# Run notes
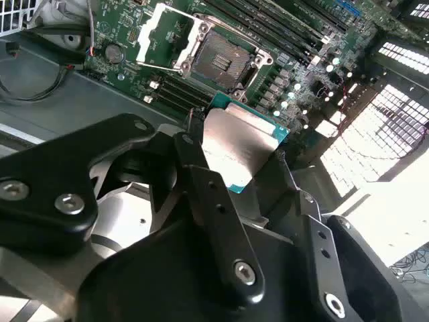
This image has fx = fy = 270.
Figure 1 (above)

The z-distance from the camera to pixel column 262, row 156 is 6.2 inches.
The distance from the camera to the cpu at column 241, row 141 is 6.1 inches.
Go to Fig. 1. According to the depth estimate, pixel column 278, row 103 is 13.3 inches from the camera.
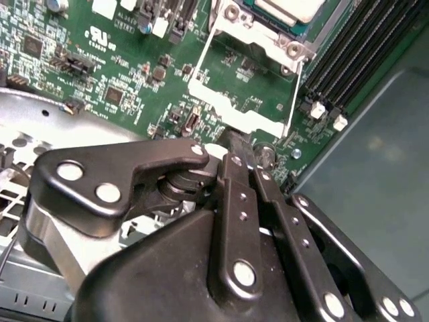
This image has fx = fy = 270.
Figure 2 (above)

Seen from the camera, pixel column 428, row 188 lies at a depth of 5.1 inches.
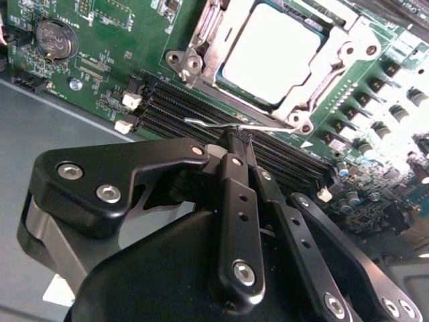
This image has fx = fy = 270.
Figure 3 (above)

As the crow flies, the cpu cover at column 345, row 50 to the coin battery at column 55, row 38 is 6.4 inches.
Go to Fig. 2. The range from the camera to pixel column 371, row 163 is 6.6 inches.
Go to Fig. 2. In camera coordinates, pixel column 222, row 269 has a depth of 2.4 inches.
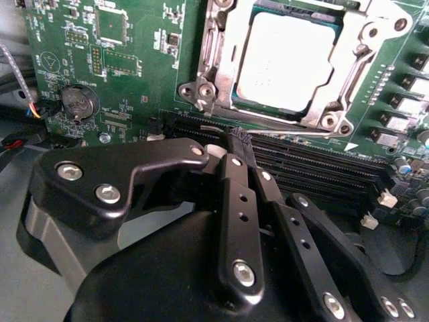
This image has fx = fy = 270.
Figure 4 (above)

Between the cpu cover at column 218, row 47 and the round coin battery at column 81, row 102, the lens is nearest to the cpu cover.
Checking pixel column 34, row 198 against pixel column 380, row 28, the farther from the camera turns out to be pixel column 380, row 28.
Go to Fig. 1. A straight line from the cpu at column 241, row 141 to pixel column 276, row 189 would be 1.5 inches long.
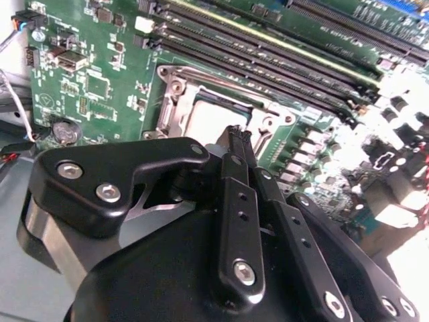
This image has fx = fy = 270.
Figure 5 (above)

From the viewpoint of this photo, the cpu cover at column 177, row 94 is 7.3 inches away.
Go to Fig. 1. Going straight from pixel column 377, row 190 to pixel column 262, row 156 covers 5.6 inches.
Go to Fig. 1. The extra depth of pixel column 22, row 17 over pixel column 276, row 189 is 5.4 inches.
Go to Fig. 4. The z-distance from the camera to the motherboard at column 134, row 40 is 5.6 inches.
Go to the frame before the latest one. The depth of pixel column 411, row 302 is 3.3 inches.
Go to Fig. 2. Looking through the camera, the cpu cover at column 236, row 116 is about 5.8 inches away.
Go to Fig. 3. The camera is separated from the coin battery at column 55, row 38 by 5.9 inches.
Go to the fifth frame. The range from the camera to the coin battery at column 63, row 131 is 8.5 inches.
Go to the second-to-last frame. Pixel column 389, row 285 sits 3.4 inches from the camera.
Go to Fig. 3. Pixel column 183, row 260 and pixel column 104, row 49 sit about 5.5 inches from each other.
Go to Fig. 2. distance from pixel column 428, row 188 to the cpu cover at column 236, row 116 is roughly 4.0 inches
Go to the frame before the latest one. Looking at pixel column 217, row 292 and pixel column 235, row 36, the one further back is pixel column 235, row 36.
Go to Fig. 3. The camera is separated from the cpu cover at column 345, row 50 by 5.4 inches.
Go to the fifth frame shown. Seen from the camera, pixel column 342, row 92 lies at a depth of 6.9 inches.
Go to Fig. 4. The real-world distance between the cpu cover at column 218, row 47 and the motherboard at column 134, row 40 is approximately 1.9 inches.
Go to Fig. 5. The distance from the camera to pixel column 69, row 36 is 6.7 inches.
